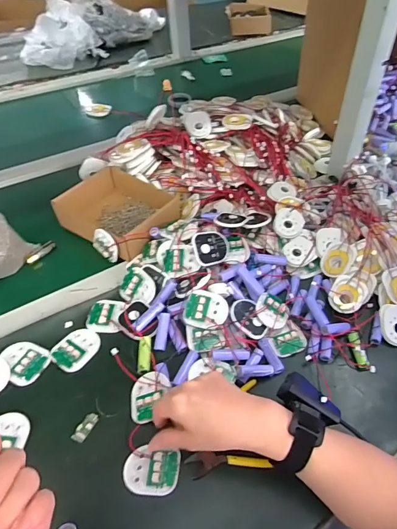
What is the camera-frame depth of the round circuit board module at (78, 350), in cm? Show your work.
Edge pixels: (58, 367), (94, 331)
Actual size across the view ≈ 6.7 cm
Apparent size = √((94 − 58)² + (367 − 331)²) = 51 px
Focal length ≈ 380 px
Distance = focal length × actual size ÷ apparent size = 380 × 6.7 ÷ 51 = 49.9 cm
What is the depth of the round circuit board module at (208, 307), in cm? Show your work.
Edge pixels: (183, 310), (229, 310)
Actual size across the view ≈ 6.2 cm
Apparent size = 229 − 183 = 46 px
Distance = focal length × actual size ÷ apparent size = 380 × 6.2 ÷ 46 = 51.2 cm
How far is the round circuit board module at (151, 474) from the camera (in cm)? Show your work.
Edge pixels: (122, 469), (179, 469)
Actual size across the view ≈ 6.2 cm
Apparent size = 179 − 122 = 57 px
Distance = focal length × actual size ÷ apparent size = 380 × 6.2 ÷ 57 = 41.3 cm
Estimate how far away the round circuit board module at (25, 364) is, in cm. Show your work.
Edge pixels: (0, 356), (51, 356)
Actual size across the view ≈ 6.6 cm
Apparent size = 51 − 0 = 51 px
Distance = focal length × actual size ÷ apparent size = 380 × 6.6 ÷ 51 = 49.2 cm
